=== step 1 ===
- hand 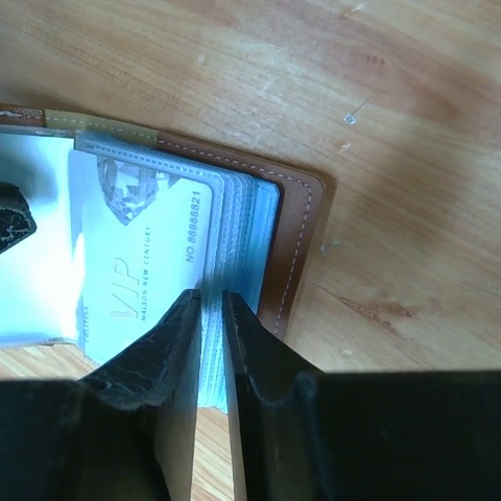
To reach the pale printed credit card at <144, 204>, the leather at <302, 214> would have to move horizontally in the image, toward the left.
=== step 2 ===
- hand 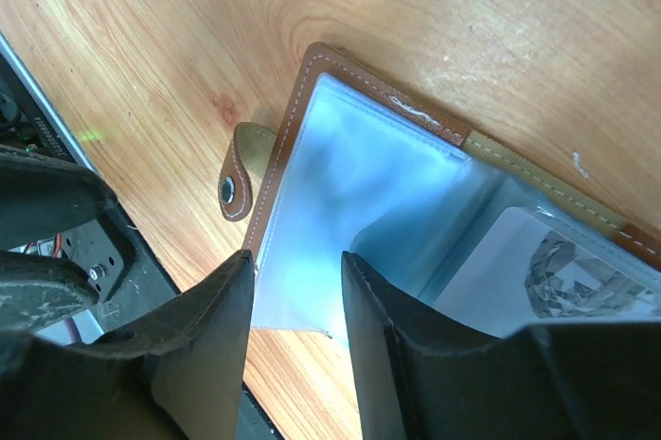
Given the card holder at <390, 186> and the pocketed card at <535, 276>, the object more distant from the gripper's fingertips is the pocketed card.
